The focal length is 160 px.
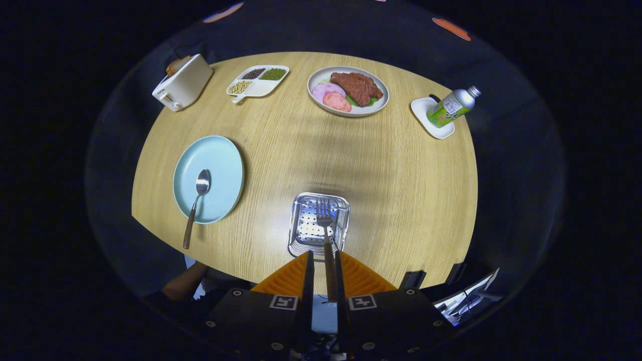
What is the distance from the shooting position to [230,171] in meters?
0.30

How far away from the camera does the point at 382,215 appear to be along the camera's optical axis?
30.7cm

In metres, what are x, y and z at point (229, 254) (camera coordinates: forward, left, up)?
(0.285, 0.207, -0.169)

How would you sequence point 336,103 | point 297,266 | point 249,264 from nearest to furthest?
1. point 297,266
2. point 249,264
3. point 336,103

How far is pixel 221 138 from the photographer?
0.953 feet

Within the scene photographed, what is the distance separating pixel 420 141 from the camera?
33.4cm

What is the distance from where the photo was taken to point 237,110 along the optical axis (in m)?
0.34

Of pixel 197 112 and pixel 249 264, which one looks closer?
pixel 249 264

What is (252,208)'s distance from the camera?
0.992 feet

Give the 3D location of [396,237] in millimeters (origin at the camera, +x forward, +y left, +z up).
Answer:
(300, -147, -119)

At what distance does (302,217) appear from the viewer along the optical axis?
28.9 centimetres

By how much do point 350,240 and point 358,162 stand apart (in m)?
0.18

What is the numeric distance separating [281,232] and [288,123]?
265mm

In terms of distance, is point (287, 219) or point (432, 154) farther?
point (432, 154)

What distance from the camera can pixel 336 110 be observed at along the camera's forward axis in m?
0.31

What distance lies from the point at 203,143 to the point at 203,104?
0.21 meters

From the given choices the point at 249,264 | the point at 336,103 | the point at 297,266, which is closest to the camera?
the point at 297,266

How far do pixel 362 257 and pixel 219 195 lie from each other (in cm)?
32.9

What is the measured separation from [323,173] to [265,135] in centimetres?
16.2

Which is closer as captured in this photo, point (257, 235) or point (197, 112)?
point (257, 235)

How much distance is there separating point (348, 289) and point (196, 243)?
395 millimetres

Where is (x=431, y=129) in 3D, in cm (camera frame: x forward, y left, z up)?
(33.6, -27.5, 17.2)

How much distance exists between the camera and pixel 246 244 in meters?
0.29
